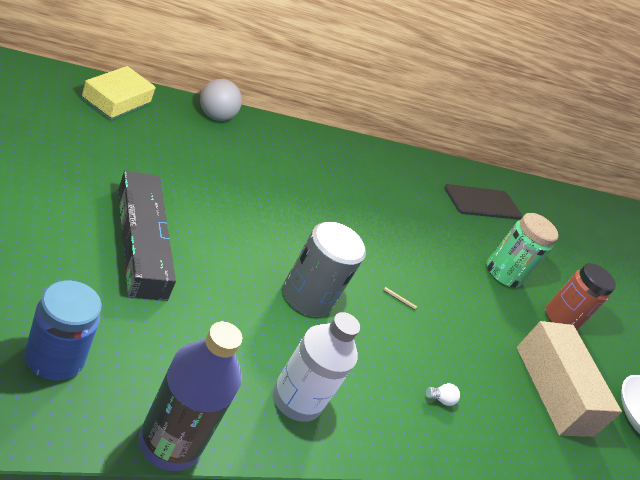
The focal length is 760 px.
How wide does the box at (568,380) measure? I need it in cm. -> The box at (568,380): about 8.8 cm.
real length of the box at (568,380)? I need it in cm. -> About 16.6 cm, I think.
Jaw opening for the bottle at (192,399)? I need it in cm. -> Maybe 6.4 cm.
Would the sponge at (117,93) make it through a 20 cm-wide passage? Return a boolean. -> true
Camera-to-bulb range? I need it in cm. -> Depth: 95.8 cm.
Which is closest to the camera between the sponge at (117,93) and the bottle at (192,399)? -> the bottle
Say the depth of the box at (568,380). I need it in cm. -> The box at (568,380) sits about 102.0 cm away.
